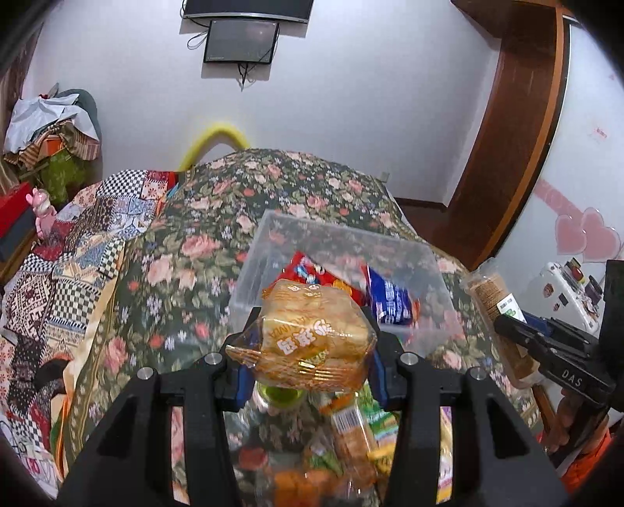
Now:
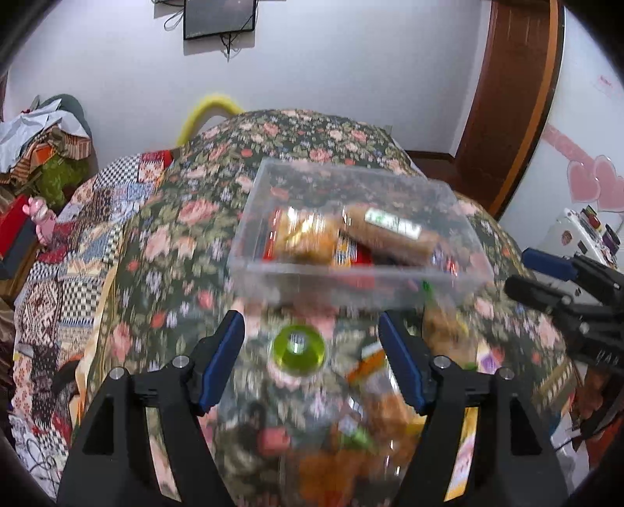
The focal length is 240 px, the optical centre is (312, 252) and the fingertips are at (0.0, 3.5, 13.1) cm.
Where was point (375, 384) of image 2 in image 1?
[344, 418]
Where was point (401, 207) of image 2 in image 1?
[385, 261]
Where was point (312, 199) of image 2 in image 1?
[304, 246]
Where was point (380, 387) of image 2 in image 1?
[348, 421]
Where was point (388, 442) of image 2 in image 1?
[352, 466]
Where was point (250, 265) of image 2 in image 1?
[247, 307]
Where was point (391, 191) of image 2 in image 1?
[379, 244]
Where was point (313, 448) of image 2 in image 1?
[287, 466]
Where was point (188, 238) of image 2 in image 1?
[190, 271]
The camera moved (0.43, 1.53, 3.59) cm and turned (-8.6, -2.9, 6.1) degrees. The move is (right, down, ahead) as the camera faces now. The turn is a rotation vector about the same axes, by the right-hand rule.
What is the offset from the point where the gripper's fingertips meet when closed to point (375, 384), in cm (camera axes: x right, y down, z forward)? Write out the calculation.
In image 1: (344, 418)
Lens distortion: too large to triangulate
Depth ≈ 16.1 cm
Right of the camera ≈ 4.8 cm
Down from the camera ≈ 10.3 cm
From the fingertips = (right, down, depth) - fingertips = (4.8, 10.3, 16.1) - (0.0, 3.5, 13.1) = (4.8, 6.8, 3.0) cm
Would the fingertips close on that exact spot? no
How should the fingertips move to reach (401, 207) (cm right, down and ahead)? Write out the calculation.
In image 1: (385, 261)
Lens distortion: too large to triangulate
Depth ≈ 32.0 cm
Right of the camera ≈ 12.5 cm
Down from the camera ≈ -6.3 cm
From the fingertips = (right, down, depth) - fingertips = (12.5, -6.3, 32.0) - (0.0, 3.5, 13.1) = (12.5, -9.8, 18.9) cm
Would the fingertips close on that exact spot? no
